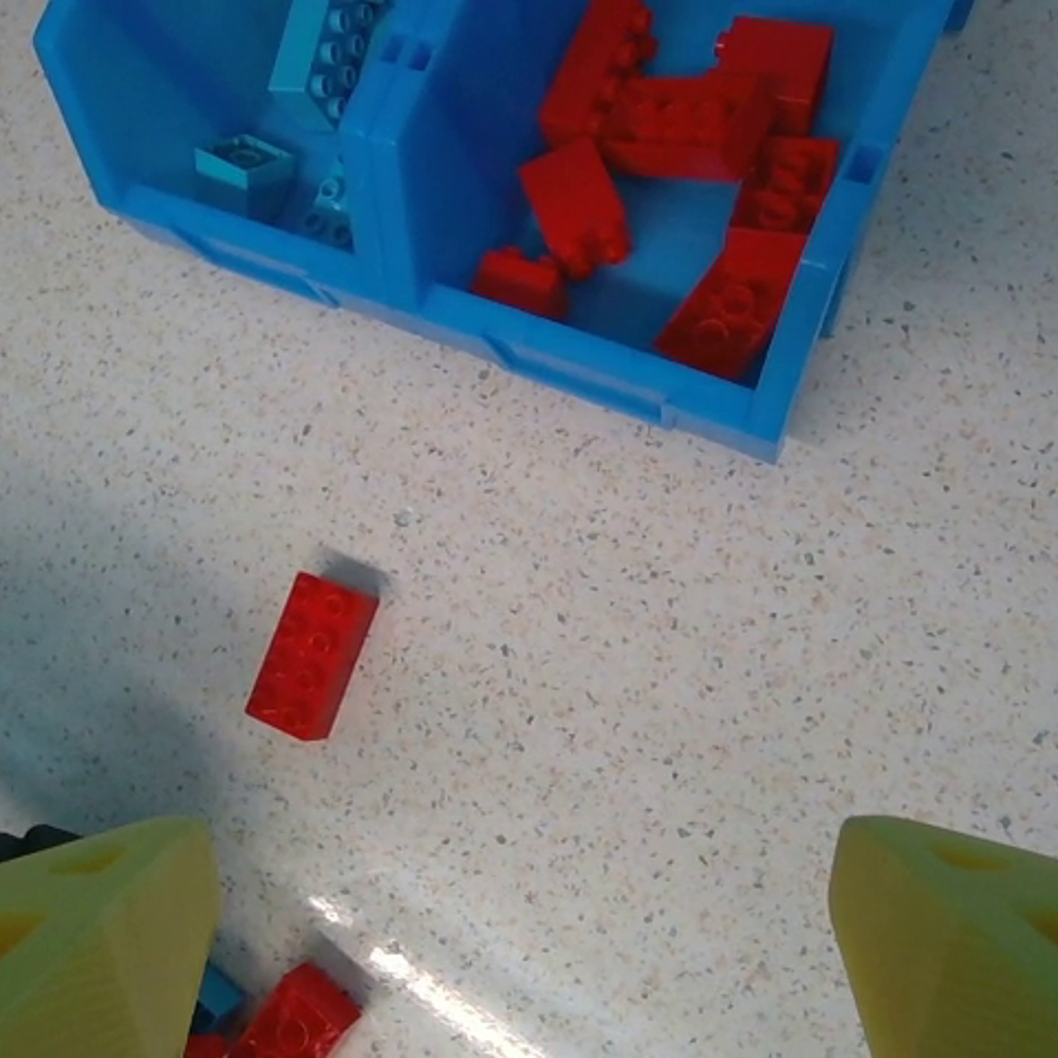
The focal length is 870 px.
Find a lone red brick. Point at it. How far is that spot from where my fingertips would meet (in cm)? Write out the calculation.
Where the fingertips would meet: at (520, 858), depth ≈ 9.3 cm
Lone red brick: at (311, 653), depth ≈ 35.2 cm
Forward = object depth − fingertip depth = 35.2 − 9.3 = 25.9 cm
Right of the fingertips ≈ -8.1 cm
Down from the fingertips ≈ 1.3 cm
Distance = √(forward² + right² + down²) = √(25.9² + (-8.1)² + 1.3²) = 27.2 cm
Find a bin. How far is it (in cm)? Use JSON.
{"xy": [616, 364], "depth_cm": 30.1}
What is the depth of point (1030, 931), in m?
0.07
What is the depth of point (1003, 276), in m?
0.32
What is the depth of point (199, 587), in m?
0.39
